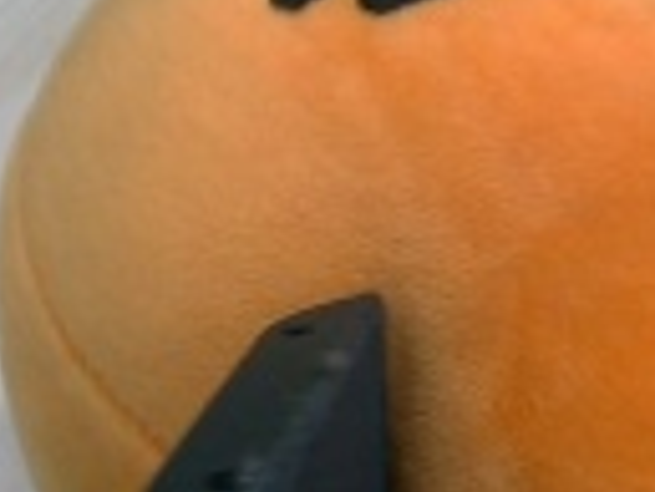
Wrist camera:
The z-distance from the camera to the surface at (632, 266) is 9 centimetres.
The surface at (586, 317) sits 10 centimetres from the camera.
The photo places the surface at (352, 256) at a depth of 10 centimetres.
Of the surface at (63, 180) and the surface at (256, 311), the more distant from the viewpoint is the surface at (63, 180).
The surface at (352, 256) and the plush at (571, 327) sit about 2 centimetres from each other.
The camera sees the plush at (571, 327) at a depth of 10 centimetres.
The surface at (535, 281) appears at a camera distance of 10 centimetres.
